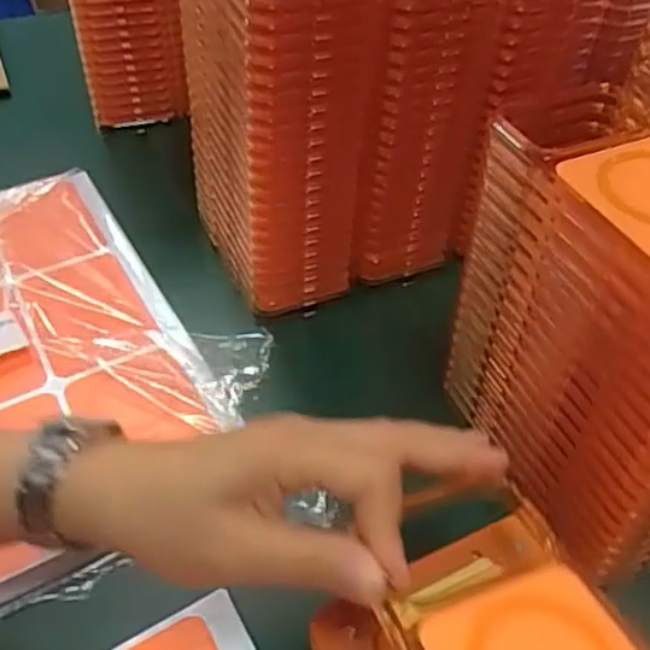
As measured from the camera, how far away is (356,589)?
0.275 meters

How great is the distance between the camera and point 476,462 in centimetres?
31.4

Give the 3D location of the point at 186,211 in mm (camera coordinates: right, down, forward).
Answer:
(-138, -115, 750)

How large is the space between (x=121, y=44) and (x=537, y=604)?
604 mm

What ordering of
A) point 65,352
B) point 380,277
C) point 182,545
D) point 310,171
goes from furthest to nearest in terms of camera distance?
point 380,277, point 65,352, point 310,171, point 182,545

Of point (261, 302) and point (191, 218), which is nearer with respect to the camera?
point (261, 302)

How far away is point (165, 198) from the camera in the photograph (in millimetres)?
753

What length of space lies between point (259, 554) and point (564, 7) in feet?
1.215

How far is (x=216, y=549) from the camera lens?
0.926 feet

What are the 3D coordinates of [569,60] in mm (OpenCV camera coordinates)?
(166, -179, 476)

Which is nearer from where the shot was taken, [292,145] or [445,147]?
[292,145]

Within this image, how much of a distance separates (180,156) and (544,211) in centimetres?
51.3

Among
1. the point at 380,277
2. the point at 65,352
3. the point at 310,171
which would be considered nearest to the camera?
the point at 310,171

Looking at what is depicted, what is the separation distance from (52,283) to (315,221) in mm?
199

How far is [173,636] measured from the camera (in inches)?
15.00

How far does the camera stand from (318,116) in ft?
1.382

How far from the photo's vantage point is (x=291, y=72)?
39.9 cm

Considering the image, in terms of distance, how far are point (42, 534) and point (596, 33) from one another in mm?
424

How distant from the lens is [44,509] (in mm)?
306

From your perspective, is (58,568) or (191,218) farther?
(191,218)

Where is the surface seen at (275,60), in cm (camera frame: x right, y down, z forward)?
(-2.7, -14.2, 39.1)

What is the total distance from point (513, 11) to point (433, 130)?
8.9cm

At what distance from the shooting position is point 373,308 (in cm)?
57.5
